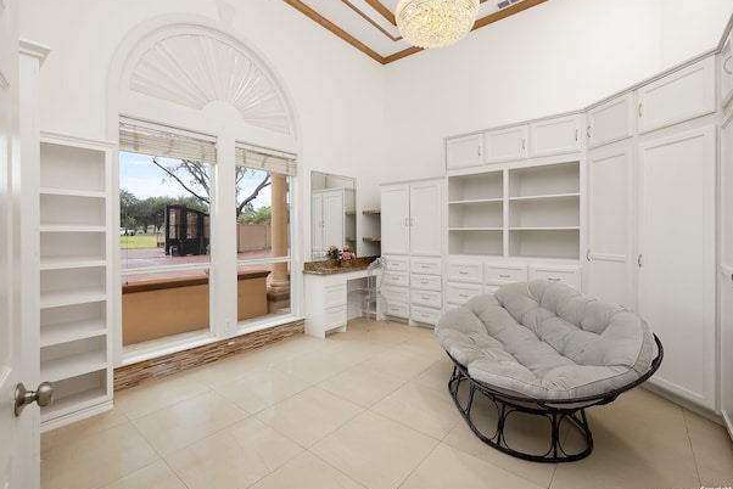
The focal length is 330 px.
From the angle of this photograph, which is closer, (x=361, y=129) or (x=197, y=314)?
(x=197, y=314)

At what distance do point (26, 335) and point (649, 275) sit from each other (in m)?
4.24

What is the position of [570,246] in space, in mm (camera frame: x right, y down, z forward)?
(2409, 19, 3953)

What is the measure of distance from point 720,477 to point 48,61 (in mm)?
5029

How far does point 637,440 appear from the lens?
2.13 metres

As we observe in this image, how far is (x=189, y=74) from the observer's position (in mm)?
3187

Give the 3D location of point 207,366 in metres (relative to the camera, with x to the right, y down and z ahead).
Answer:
(-1.59, 1.22, 3.28)

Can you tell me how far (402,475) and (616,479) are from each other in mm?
1143

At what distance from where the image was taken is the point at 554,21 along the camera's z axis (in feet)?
13.0

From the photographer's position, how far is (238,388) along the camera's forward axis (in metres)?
2.83

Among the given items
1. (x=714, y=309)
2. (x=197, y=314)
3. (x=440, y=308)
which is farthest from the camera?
(x=440, y=308)

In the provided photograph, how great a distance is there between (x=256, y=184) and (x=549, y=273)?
3.45m

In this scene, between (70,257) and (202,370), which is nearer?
(70,257)

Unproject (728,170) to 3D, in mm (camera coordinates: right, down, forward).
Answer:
(2265, -463, 2102)

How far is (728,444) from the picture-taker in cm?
209

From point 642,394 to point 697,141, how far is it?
6.55 ft

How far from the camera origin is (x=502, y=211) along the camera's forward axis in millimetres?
4419

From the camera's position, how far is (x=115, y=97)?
2686 millimetres

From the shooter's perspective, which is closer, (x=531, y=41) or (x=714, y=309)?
(x=714, y=309)

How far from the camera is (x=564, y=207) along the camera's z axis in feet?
13.1

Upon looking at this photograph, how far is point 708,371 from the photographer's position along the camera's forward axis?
231cm

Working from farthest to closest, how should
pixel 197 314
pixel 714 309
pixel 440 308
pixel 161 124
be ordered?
pixel 440 308 → pixel 197 314 → pixel 161 124 → pixel 714 309

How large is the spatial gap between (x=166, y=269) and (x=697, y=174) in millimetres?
4393
